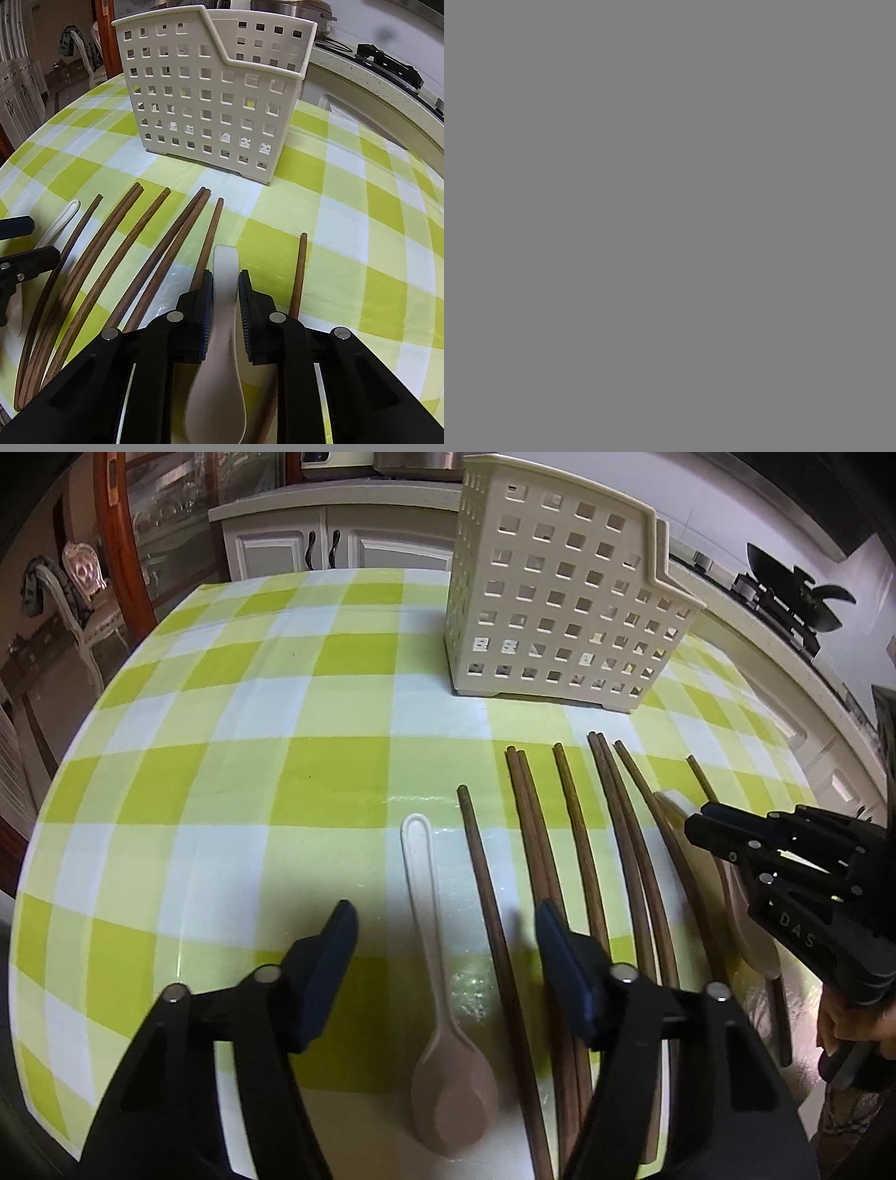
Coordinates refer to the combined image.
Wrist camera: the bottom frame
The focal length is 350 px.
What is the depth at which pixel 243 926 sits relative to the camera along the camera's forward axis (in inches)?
4.92

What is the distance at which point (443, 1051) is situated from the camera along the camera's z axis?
0.315ft

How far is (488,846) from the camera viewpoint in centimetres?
15.9

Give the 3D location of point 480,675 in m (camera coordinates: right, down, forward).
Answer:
(0.020, -0.087, 0.195)

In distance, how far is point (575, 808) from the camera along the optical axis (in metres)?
0.172

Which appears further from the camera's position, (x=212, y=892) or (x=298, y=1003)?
(x=212, y=892)

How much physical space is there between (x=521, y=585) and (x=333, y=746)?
0.131m

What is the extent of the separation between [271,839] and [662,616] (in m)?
0.248

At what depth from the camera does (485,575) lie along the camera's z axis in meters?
0.136

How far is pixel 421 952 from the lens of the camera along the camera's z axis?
131 millimetres

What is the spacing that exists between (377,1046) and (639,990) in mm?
96

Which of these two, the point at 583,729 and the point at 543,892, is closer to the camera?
the point at 543,892

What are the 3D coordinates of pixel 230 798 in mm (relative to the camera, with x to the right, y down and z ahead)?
(-112, -11, 153)

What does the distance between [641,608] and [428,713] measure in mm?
144

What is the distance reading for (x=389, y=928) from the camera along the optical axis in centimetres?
13.4

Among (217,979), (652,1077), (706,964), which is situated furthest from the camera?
(706,964)

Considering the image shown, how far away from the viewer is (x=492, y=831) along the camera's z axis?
0.535ft
